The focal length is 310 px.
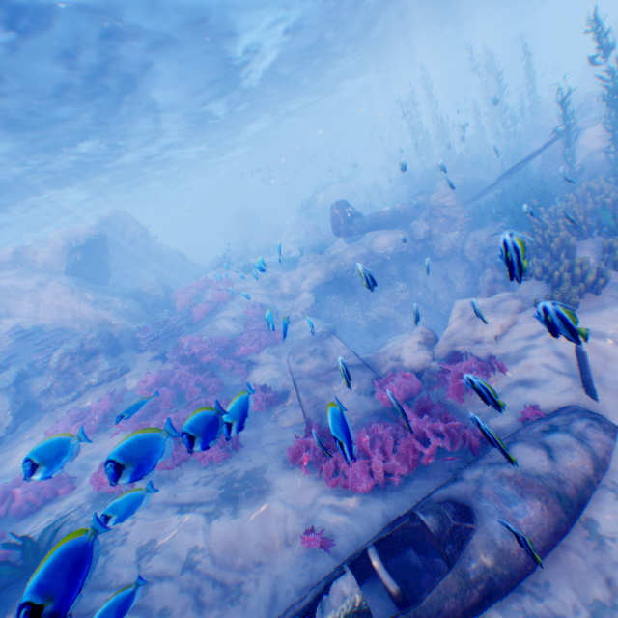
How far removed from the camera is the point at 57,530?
589cm

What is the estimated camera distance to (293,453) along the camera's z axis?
677cm

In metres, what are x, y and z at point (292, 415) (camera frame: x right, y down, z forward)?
(-0.50, 3.13, 9.05)

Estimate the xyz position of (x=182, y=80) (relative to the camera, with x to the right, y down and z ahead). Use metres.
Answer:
(-7.01, -12.61, 17.06)

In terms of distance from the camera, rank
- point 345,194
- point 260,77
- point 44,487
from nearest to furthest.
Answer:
point 44,487
point 260,77
point 345,194

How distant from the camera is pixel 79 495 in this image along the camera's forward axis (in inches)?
283

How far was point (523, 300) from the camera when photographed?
7848 mm

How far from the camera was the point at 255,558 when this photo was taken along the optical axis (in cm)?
493

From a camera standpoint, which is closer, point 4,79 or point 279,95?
point 4,79

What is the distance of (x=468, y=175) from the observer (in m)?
20.6

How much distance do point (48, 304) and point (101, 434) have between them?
8876 millimetres

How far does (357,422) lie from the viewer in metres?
7.14

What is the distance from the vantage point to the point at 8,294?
15727 millimetres

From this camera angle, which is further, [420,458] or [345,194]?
[345,194]

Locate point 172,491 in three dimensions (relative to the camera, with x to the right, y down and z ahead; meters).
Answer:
(-2.95, 3.93, 6.67)

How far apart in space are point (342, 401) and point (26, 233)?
39281 millimetres

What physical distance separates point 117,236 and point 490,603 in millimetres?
29071

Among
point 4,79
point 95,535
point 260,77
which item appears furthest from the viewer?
point 260,77

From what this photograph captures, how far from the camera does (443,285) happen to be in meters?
15.4

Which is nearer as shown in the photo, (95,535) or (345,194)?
(95,535)

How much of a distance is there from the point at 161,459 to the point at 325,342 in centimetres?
682

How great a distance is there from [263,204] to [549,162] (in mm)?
46389

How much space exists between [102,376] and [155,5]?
44.9ft
